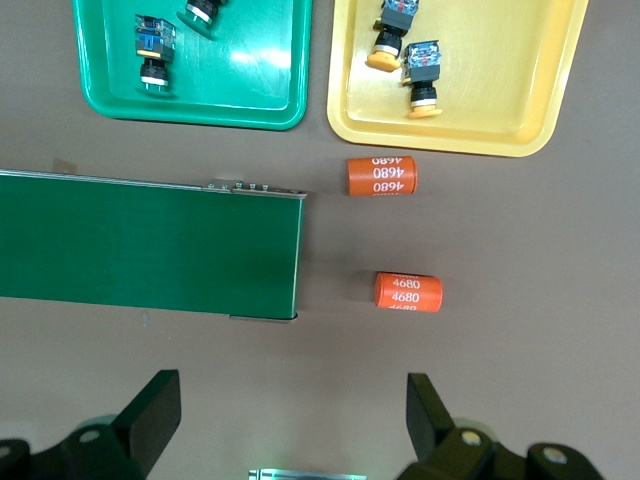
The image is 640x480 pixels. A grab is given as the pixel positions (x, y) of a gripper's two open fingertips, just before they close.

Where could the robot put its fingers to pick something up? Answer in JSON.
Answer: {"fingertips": [[416, 39], [422, 121]]}

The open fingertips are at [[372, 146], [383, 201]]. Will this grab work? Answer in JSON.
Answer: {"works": true}

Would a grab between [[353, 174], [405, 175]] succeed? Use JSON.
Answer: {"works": false, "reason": "too_narrow"}

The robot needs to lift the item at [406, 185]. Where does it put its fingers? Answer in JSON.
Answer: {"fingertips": [[379, 148], [379, 200]]}

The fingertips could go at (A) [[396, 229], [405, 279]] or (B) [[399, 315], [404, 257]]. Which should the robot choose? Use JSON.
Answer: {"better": "B", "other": "finger_hits_object"}

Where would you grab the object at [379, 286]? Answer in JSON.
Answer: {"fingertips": [[400, 316], [416, 257]]}

